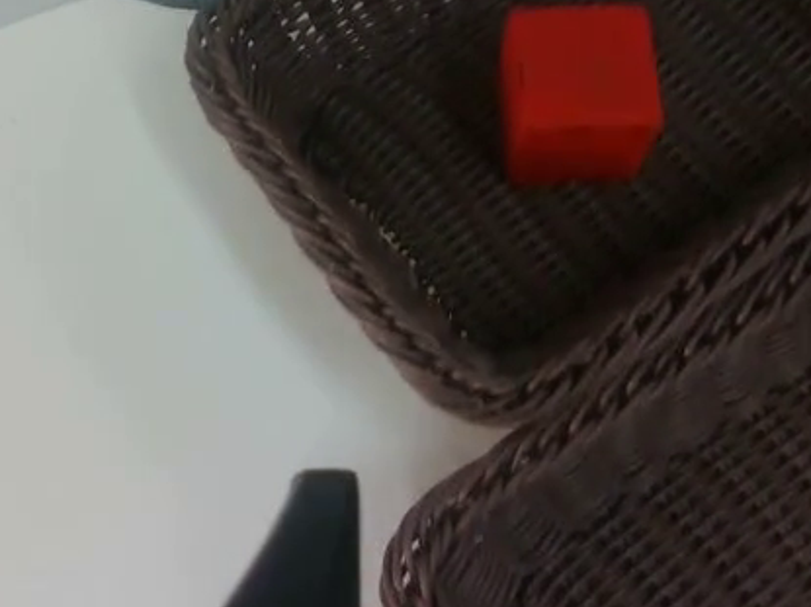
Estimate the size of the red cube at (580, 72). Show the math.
Actual size ≈ 6.4 cm
Edge pixels: (576, 7), (587, 178)
Size in pixels = √((587 - 576)² + (178 - 7)²) = 171 px
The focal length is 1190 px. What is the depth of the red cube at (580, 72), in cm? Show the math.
Depth = focal length · actual size / size in pixels = 1190 · 6.4 / 171 = 44.5 cm
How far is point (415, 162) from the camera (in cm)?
46.7
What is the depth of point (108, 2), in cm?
51.5
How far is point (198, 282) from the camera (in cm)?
46.8
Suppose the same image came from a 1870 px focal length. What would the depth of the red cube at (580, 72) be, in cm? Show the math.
Depth = focal length · actual size / size in pixels = 1870 · 6.4 / 171 = 70.0 cm
